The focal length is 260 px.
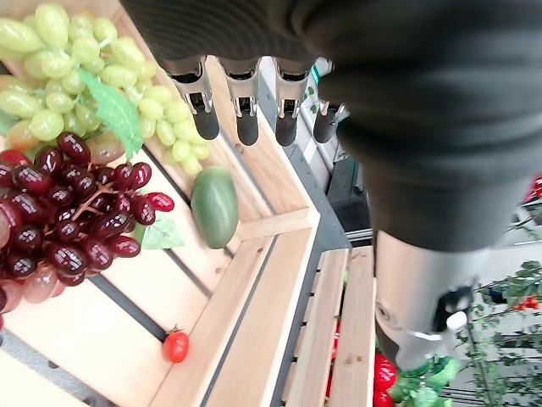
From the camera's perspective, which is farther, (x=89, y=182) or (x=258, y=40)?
(x=89, y=182)

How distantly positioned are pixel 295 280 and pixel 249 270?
75mm

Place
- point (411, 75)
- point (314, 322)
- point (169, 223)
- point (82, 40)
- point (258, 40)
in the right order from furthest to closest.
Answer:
point (314, 322), point (169, 223), point (82, 40), point (258, 40), point (411, 75)

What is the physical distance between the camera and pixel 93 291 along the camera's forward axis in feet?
0.786

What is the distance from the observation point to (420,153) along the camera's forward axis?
0.175 feet

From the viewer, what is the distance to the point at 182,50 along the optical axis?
3.16 inches

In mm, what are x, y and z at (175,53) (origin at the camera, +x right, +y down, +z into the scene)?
(-31, -51, 83)

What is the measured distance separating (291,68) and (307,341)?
1.503ft

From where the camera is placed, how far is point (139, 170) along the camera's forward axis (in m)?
0.253

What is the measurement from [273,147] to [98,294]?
0.814ft

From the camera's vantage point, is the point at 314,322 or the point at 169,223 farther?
the point at 314,322

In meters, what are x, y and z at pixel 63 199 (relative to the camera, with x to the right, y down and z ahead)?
(-0.168, -0.015, 0.209)

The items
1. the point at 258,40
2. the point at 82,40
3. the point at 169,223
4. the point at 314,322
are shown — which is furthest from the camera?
the point at 314,322

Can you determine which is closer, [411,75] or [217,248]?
[411,75]

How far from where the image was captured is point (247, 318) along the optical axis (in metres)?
0.299

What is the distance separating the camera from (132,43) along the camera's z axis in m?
0.247

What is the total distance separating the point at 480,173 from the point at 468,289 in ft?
0.123

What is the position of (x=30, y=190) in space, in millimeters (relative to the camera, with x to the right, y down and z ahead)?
(-181, -21, 195)

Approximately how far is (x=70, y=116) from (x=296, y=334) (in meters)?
0.453

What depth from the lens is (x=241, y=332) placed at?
0.943 feet

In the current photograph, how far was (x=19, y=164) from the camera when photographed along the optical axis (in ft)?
0.643

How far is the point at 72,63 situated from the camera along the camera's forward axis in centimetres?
21.3

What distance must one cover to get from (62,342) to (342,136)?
26.8 cm
